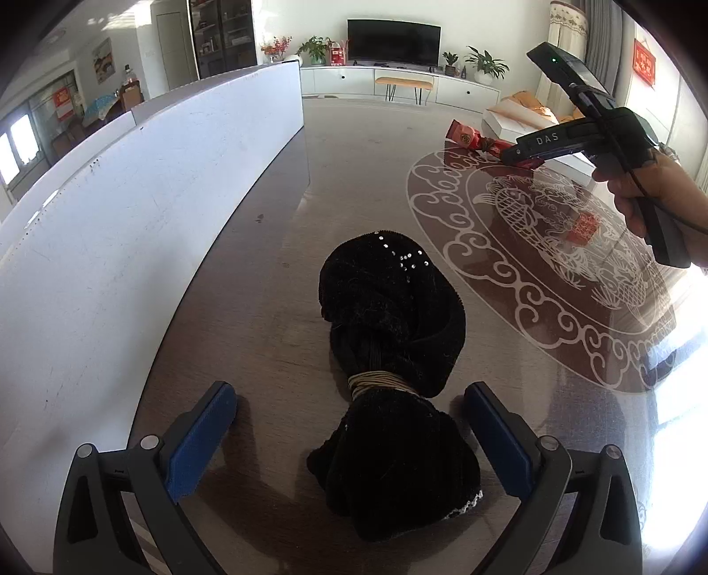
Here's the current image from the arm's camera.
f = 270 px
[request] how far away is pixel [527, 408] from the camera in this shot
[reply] roughly 10.8 cm
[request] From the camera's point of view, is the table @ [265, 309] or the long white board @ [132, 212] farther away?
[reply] the table
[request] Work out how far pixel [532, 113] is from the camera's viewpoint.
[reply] roughly 31.3 cm
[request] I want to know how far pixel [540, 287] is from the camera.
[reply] roughly 15.1 cm
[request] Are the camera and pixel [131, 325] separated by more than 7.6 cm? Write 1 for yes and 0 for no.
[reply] 1
